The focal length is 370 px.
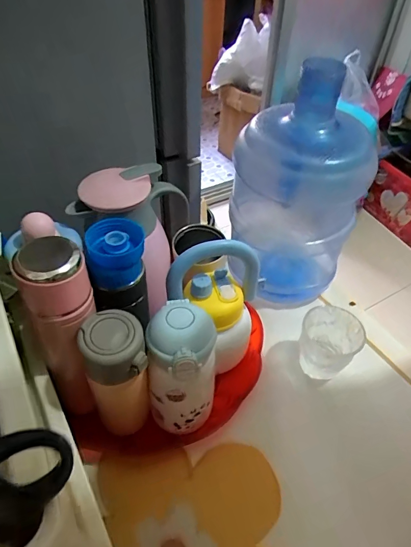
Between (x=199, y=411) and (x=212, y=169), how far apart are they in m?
1.439

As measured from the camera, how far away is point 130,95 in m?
0.597

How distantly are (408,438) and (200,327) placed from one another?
309mm

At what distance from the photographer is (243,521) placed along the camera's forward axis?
0.418 m

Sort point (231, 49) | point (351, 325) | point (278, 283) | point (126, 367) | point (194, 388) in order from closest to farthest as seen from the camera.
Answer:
point (126, 367) → point (194, 388) → point (351, 325) → point (278, 283) → point (231, 49)

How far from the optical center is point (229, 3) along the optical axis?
1738 millimetres

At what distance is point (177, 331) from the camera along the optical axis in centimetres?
36.2

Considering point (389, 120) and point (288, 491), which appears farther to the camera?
point (389, 120)

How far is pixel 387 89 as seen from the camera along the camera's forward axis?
142.9 centimetres

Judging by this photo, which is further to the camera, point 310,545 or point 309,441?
point 309,441

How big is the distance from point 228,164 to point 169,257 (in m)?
1.385

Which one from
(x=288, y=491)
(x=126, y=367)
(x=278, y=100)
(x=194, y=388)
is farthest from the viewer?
(x=278, y=100)

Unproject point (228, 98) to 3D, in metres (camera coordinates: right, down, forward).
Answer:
(0.095, -0.731, 1.533)

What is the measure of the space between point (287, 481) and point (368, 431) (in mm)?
124

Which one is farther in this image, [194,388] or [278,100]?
[278,100]

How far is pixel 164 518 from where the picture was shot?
1.359 ft

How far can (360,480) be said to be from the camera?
439mm

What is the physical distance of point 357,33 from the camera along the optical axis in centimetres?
129.4

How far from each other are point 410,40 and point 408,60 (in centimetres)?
6.7

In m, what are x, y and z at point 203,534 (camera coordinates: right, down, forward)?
(-0.002, 0.288, 0.405)

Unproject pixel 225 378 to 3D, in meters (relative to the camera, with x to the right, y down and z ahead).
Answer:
(0.028, 0.148, 0.517)

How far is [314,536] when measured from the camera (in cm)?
40.8

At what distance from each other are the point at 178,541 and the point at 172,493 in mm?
47
